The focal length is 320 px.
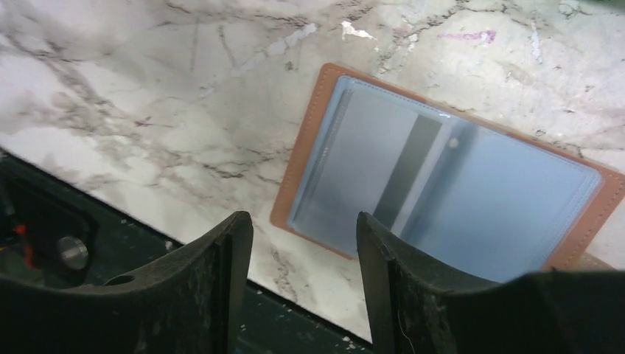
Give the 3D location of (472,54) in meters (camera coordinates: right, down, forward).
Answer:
(0.079, -0.061, 0.157)

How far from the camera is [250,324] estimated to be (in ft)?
0.79

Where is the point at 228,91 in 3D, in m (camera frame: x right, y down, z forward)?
(-0.054, -0.055, 0.199)

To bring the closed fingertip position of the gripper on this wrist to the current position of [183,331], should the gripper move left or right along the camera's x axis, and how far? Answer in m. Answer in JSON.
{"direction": "left", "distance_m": 0.025}

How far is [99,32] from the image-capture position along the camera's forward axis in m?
0.22

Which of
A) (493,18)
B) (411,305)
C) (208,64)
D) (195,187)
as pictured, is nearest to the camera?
(411,305)

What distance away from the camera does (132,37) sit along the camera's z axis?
0.21m

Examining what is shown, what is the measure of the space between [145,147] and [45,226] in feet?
0.44

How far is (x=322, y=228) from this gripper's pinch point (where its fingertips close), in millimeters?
53

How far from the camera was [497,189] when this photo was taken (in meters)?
0.16

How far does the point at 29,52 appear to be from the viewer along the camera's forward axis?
0.780 feet

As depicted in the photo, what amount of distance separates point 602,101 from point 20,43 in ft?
1.22

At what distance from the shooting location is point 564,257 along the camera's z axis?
16.7 cm

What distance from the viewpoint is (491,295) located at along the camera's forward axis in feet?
0.13

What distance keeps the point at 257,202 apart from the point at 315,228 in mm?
43

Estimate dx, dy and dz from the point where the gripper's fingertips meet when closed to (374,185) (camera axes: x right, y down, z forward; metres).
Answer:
(0.039, -0.015, 0.030)

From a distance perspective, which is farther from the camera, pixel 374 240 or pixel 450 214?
pixel 450 214

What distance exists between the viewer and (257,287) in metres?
0.23

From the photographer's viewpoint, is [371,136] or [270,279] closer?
[371,136]

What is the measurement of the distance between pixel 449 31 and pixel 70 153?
28.2 cm

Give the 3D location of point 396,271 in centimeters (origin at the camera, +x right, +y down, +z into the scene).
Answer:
(2.0, 2.3, 8.0)

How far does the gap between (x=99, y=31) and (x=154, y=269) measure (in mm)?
211

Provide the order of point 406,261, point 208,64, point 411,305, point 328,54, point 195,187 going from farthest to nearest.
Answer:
point 195,187, point 208,64, point 328,54, point 406,261, point 411,305

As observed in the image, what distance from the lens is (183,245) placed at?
0.24 m

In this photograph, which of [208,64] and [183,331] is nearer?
[183,331]

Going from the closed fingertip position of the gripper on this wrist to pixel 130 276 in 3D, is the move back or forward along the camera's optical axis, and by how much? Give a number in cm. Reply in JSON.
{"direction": "back", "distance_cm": 7.2}

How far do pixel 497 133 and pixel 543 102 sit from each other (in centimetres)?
2.6
